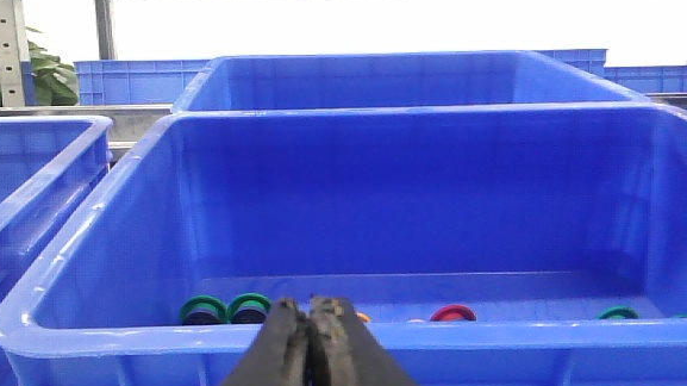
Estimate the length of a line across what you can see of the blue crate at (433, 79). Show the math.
Real size ≈ 42.8 cm
Opposite edges: (189, 84), (592, 76)
Size in pixels = √((592 − 189)² + (84 − 76)²) = 403 px
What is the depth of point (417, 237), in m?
0.537
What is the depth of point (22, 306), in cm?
23.0
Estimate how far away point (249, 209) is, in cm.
52.5
